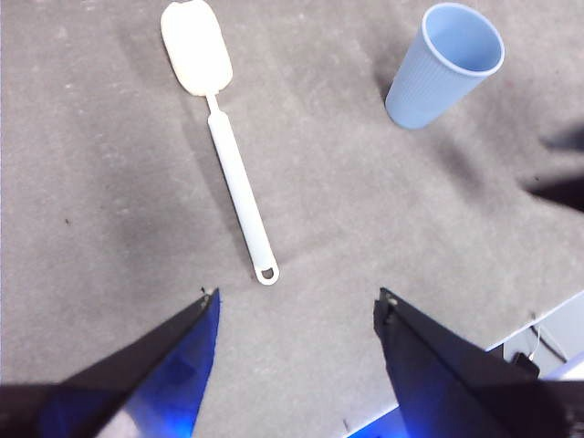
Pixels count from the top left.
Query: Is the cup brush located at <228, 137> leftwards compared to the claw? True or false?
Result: true
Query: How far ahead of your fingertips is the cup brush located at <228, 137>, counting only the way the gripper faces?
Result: about 27 cm
